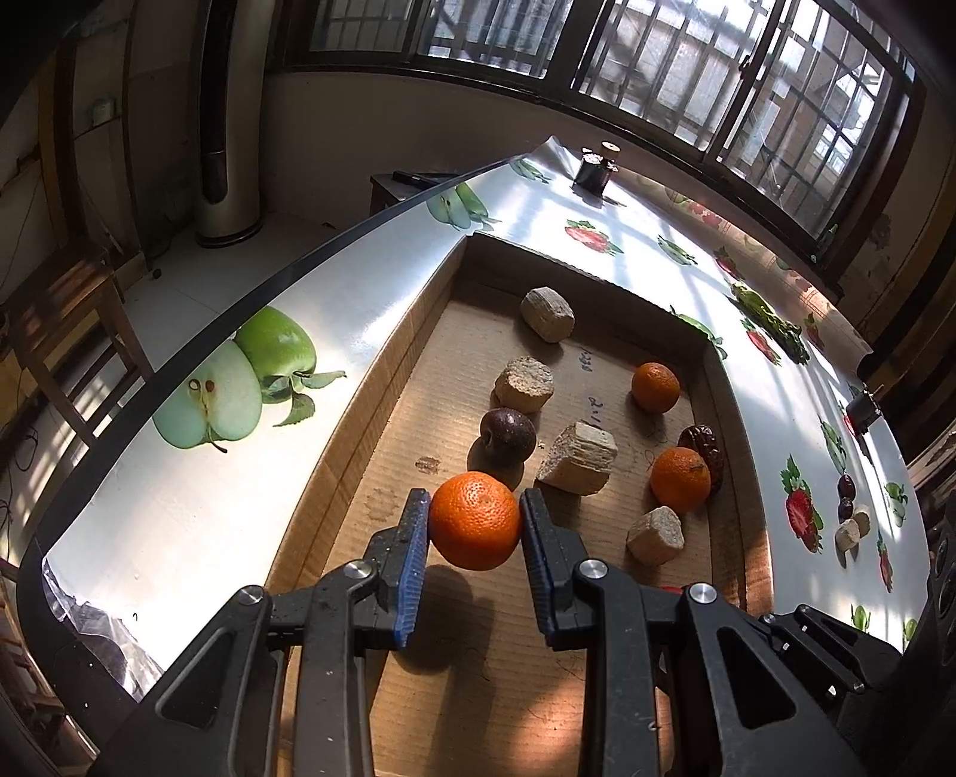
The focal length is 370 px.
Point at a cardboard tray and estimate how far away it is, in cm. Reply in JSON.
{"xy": [476, 697], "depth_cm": 10.5}
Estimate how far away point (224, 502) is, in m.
0.122
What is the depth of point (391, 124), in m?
1.119
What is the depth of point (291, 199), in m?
1.489
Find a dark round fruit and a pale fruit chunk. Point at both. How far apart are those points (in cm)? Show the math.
Dark round fruit: at (509, 438), depth: about 15.8 cm
Pale fruit chunk: at (579, 459), depth: about 14.8 cm
Difference in the image plane: about 3.0 cm
Depth difference = 15.8 - 14.8 = 1.0 cm
Straight-line distance = sqrt(difference in the image plane^2 + depth difference^2) = sqrt(3.0^2 + 1.0^2) = 3.2 cm
